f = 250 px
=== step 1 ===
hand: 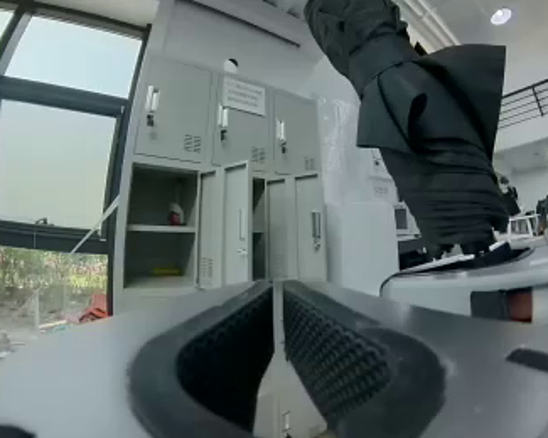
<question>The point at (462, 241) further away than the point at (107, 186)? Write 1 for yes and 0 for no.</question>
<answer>0</answer>
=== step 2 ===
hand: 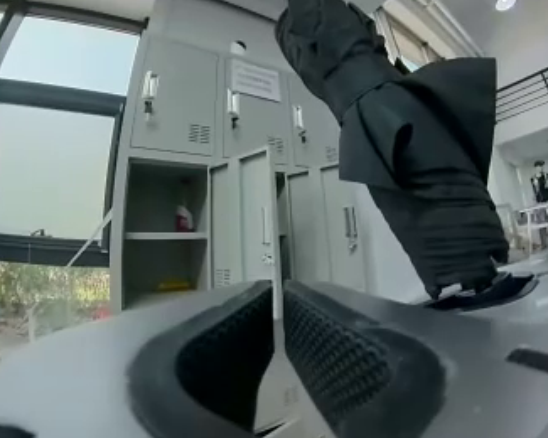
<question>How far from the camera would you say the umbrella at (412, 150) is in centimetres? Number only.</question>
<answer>12.2</answer>
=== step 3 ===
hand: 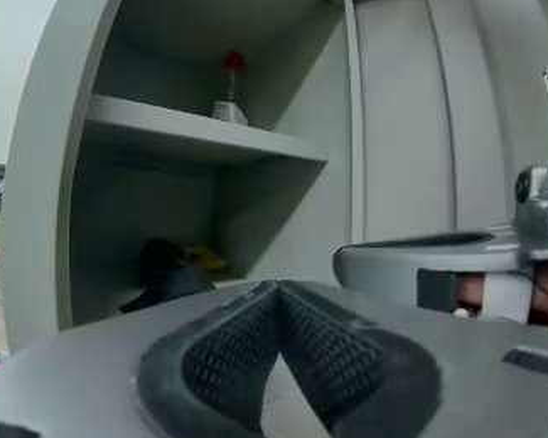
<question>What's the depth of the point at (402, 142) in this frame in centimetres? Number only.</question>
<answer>23.5</answer>
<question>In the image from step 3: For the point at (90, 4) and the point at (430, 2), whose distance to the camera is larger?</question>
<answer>point at (430, 2)</answer>
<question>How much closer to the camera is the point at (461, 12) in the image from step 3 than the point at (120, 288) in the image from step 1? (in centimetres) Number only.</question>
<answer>60.7</answer>
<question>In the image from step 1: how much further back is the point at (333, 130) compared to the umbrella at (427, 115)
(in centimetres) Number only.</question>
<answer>188.7</answer>
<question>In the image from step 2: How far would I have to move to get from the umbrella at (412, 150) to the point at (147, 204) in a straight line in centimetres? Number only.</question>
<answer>108.0</answer>
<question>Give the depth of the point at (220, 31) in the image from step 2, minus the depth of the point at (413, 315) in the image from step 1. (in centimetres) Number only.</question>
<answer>124.7</answer>
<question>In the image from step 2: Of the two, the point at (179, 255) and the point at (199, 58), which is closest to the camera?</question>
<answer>point at (199, 58)</answer>
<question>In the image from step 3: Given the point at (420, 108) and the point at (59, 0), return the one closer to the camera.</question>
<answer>point at (59, 0)</answer>
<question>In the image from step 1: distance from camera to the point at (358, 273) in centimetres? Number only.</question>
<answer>128.9</answer>
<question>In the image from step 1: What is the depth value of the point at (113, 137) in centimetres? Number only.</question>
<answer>137.1</answer>
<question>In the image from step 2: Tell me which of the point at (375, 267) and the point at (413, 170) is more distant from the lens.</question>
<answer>point at (375, 267)</answer>
